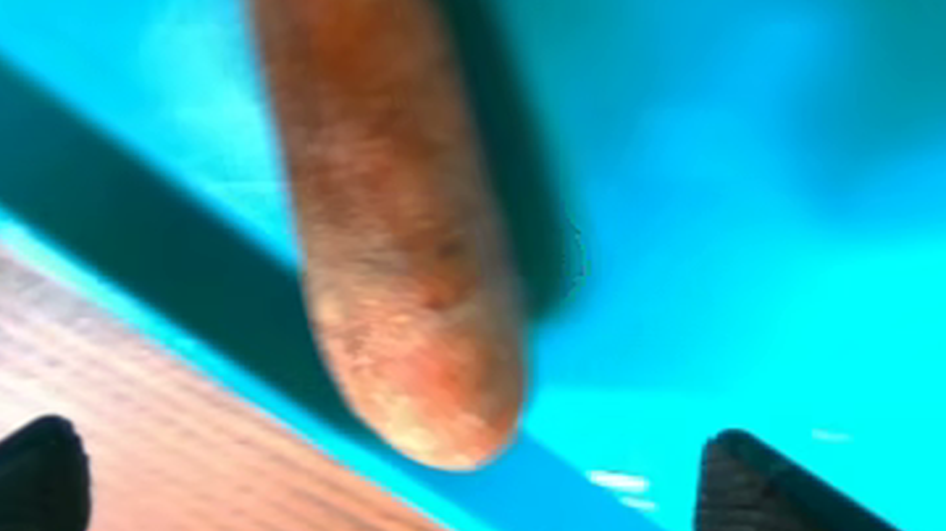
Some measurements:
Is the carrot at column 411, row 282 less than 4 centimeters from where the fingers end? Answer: yes
